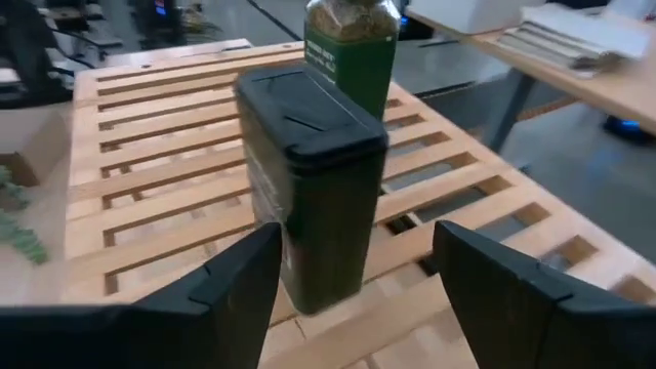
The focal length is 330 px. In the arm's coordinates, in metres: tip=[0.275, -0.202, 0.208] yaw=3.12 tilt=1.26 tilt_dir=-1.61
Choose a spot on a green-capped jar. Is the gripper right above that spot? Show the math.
Green-capped jar: pixel (352, 26)
Where the gripper would land: (359, 241)
Gap right in the image ≈ 0.000 m
Gap up in the image ≈ 0.112 m
Image right, in the arm's axes = (cos(yaw), sin(yaw)) = (cos(3.12), sin(3.12)) = (-1.000, 0.022)
Image up, in the arm's axes = (-sin(yaw), cos(yaw)) = (-0.022, -1.000)
Move = gap right · image right + gap up · image up = 0.000 · (-1.000, 0.022) + 0.112 · (-0.022, -1.000) = (-0.002, -0.112) m
Target = tip + move = (0.275, -0.202) + (-0.002, -0.112) = (0.273, -0.314) m
Distance to move = √((-0.002)² + (-0.112)²) = 0.112 m
Lined up (within 0.02 m)? 0.112 ≥ 0.02, so no
